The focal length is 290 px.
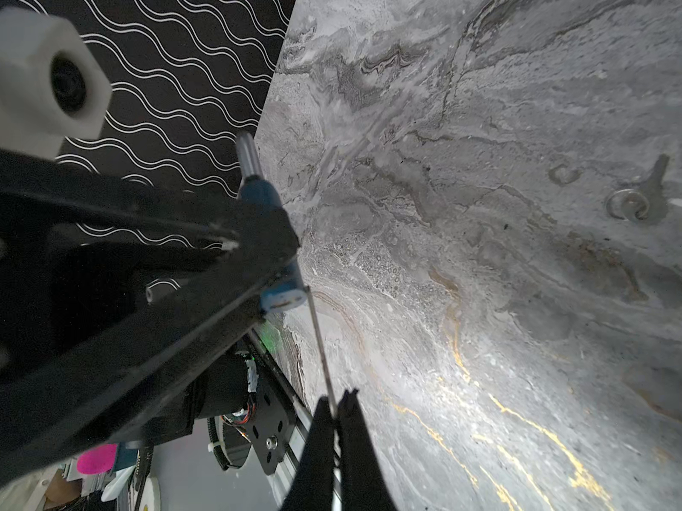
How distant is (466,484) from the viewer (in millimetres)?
175

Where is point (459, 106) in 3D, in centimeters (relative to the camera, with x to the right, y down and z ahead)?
(9.0, -10.7, 21.7)

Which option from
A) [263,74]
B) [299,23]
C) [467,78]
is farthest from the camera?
[263,74]

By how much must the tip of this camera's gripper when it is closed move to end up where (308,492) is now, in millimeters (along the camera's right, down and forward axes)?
(-4, -2, -36)

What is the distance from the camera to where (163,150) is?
0.481 meters

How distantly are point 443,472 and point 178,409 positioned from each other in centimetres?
23.7

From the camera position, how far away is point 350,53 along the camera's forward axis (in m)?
0.332

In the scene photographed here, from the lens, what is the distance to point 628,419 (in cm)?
13.2

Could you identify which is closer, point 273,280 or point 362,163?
point 273,280

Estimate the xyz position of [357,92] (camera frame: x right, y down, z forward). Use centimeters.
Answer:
(1.7, -16.9, 31.1)

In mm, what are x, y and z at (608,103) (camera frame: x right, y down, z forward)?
(143, -77, 153)

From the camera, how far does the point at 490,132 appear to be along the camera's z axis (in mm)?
197

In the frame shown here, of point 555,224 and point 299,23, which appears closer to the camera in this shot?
point 555,224

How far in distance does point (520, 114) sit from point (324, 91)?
0.814 ft

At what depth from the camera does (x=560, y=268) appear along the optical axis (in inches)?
6.22

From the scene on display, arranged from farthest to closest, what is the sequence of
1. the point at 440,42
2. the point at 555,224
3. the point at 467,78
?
the point at 440,42 → the point at 467,78 → the point at 555,224

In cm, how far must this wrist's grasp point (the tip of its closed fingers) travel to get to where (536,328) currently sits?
13.0

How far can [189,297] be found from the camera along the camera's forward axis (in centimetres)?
6.7

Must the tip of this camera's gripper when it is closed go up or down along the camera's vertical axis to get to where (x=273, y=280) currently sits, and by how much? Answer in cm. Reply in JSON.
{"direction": "up", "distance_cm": 4.1}

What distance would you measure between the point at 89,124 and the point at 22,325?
92 mm

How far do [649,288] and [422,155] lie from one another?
6.15 inches

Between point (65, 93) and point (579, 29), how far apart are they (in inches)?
10.31

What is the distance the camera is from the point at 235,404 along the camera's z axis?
12.90 inches

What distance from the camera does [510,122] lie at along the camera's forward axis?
0.188 metres

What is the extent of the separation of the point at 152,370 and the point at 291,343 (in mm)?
268

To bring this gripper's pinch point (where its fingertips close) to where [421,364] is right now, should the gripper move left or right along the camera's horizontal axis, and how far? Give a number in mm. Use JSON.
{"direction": "right", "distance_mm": 60}

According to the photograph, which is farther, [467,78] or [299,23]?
[299,23]
